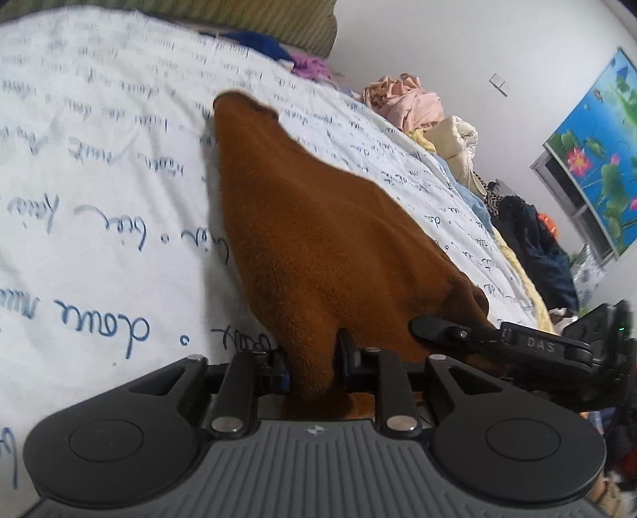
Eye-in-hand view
farther one between the spot at <96, 208> and the spot at <533, 217>: spot at <533, 217>
real distance the spot at <96, 208> to the spot at <250, 195> (meters): 0.099
nearer of the spot at <394, 73> and the spot at <340, 83>: spot at <340, 83>
depth at the spot at <106, 368> (meters): 0.098
sensor-to-spot at <297, 19> distance (meters): 1.260
